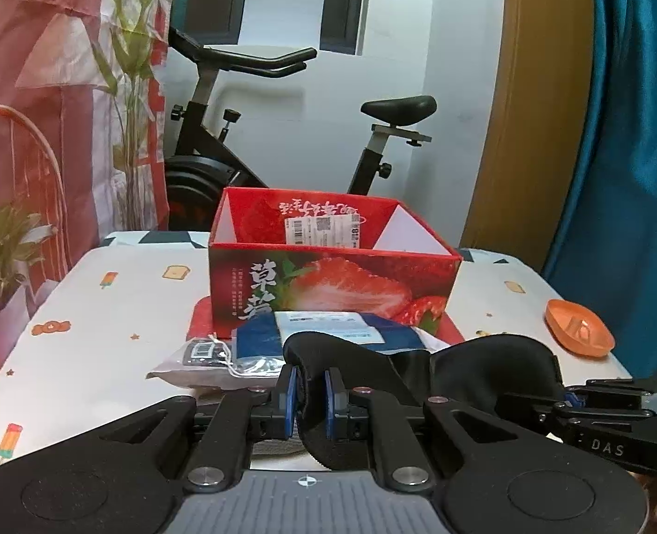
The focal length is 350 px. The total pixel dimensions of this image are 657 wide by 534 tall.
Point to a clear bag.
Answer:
[264, 345]

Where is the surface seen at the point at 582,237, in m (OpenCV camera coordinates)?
(0.633, -0.084, 0.690)

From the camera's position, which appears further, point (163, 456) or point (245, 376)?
point (245, 376)

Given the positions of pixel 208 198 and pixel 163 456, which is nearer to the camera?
pixel 163 456

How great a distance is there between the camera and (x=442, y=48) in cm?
106.6

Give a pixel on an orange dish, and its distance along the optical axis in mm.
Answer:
(580, 334), 468 mm

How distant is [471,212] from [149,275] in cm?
84.0

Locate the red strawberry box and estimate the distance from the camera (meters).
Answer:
[334, 284], 0.402 meters

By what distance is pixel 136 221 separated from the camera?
765 millimetres

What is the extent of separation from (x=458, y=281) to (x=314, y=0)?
4.284ft

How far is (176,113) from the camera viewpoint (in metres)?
0.935

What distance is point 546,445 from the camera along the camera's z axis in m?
0.060

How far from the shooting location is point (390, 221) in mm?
618

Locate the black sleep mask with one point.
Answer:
[491,368]

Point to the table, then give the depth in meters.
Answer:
(83,331), 0.368 meters

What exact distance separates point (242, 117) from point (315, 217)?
0.868 m

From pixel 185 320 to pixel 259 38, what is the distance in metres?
1.285

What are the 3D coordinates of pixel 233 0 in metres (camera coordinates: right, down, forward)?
(-0.378, -1.147, 1.113)

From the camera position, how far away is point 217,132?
1238mm

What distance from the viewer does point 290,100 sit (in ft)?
4.040

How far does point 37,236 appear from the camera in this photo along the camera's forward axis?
371mm

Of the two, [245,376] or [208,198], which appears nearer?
[245,376]
